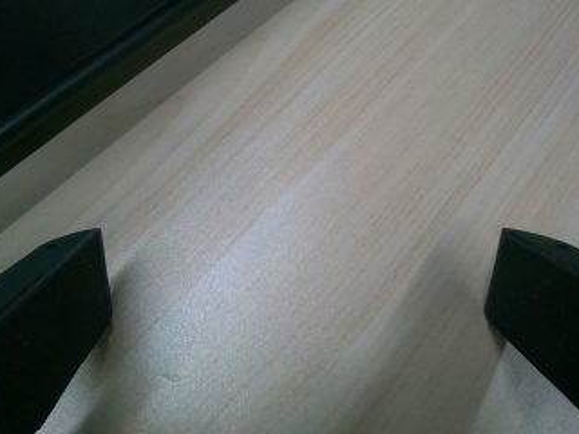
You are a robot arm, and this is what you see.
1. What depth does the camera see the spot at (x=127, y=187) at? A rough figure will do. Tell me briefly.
Approximately 17 cm.
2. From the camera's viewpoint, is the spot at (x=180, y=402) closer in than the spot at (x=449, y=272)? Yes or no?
Yes.
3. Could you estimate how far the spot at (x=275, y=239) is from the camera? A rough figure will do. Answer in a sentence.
It's roughly 17 cm from the lens.
